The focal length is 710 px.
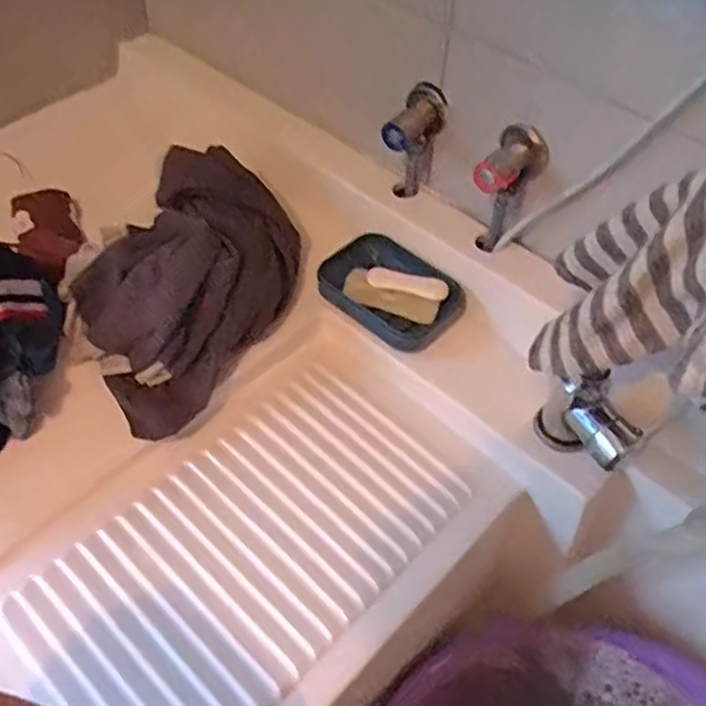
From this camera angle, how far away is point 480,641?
594 millimetres

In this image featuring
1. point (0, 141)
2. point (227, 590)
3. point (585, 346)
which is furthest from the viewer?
point (0, 141)

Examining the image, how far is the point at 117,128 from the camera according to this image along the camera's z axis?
0.87 m

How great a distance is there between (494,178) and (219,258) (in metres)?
0.24

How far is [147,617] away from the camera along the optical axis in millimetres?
524

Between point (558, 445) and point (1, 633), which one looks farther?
point (558, 445)

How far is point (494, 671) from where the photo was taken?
0.58 meters

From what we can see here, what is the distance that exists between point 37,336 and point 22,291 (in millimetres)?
38

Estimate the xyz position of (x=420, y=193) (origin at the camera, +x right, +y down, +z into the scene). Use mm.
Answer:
(67, -158, 707)

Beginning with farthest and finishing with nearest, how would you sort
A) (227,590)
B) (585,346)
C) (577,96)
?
(577,96) > (227,590) > (585,346)

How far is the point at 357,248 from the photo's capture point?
70.3 cm

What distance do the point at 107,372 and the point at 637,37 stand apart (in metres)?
0.54

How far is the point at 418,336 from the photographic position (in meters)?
0.67

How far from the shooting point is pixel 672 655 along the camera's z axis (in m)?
0.59

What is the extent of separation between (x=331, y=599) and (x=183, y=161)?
426mm

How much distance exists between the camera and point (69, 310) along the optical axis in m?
0.62

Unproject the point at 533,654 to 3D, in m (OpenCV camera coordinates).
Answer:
(0.150, 0.252, 0.593)

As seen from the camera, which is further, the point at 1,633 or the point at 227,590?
the point at 227,590

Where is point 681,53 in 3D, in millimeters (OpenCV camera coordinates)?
(282, -257, 611)

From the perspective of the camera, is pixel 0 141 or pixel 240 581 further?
pixel 0 141

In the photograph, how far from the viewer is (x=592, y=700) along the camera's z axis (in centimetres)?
57.6

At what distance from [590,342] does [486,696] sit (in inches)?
12.16

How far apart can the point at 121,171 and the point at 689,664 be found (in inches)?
32.20
